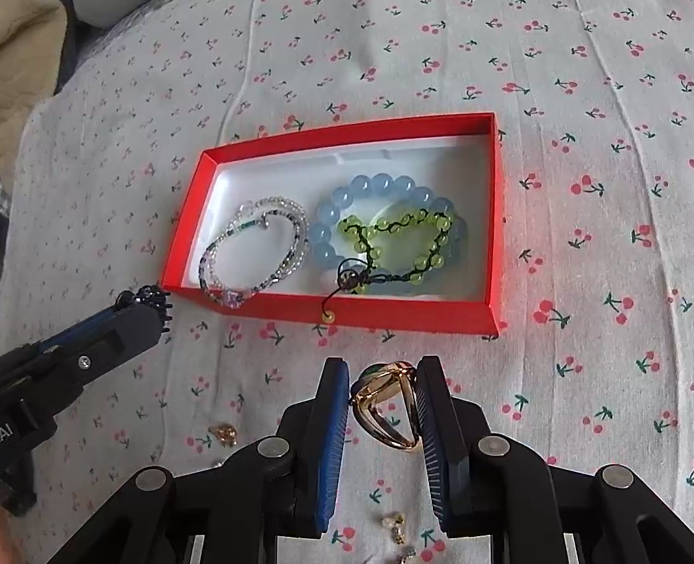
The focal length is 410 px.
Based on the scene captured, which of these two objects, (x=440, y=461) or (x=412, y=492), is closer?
(x=440, y=461)

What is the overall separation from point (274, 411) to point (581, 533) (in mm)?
184

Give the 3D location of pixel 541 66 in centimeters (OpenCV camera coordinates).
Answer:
(13.1, -14.7, 22.8)

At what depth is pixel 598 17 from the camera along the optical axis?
220 mm

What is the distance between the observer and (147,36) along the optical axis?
1.310 ft

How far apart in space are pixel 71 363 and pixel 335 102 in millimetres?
234

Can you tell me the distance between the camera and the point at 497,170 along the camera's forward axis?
0.16 metres

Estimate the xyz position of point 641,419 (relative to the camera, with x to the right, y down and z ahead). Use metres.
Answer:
(0.132, 0.065, 0.143)

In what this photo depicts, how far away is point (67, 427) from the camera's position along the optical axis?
28.5 cm

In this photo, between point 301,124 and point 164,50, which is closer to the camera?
point 301,124

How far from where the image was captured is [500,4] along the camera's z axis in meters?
0.25

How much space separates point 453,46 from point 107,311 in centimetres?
28.1

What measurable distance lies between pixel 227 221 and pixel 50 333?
271 mm

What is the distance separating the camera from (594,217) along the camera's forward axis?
186 mm

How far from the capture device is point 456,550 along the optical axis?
0.515ft

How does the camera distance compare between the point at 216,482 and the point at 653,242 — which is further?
the point at 653,242

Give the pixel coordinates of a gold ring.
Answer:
[386, 406]

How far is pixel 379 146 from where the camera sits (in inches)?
7.97
